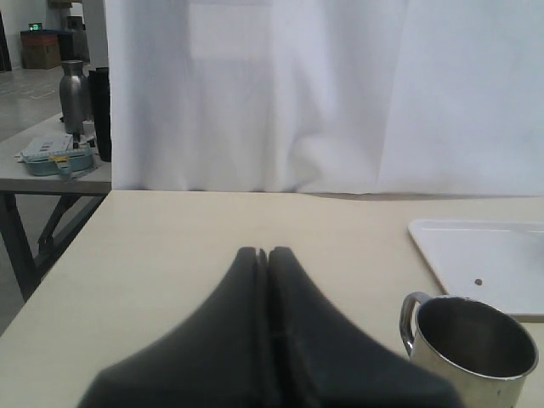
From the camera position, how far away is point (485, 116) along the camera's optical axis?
26.29 inches

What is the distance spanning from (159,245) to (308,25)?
0.376 meters

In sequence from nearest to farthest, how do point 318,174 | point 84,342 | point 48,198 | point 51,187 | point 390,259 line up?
point 84,342 < point 390,259 < point 318,174 < point 51,187 < point 48,198

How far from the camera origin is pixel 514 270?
1.757ft

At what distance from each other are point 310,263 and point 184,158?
29.5cm

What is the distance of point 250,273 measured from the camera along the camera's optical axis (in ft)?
0.321

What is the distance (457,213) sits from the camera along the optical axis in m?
0.671

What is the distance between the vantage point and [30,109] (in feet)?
12.751

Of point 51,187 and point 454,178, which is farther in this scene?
point 51,187

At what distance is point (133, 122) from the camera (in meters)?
0.680

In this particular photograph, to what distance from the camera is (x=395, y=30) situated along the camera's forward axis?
607 millimetres

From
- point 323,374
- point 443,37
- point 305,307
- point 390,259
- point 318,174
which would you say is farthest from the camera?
point 318,174

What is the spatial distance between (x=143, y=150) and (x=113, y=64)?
0.142 metres

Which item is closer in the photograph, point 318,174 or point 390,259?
point 390,259

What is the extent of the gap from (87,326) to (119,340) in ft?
0.138

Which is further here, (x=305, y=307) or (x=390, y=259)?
(x=390, y=259)

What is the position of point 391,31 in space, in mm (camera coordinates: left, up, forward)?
(-174, 222, 607)

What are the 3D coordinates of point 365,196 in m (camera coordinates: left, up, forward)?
(-0.163, -0.020, 0.719)

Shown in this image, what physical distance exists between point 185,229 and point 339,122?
291mm

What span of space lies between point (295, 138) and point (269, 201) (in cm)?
11.2

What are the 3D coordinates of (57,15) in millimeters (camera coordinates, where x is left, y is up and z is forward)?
(2569, 2041, 5099)

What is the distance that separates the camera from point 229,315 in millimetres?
78

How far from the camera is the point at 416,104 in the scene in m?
0.655
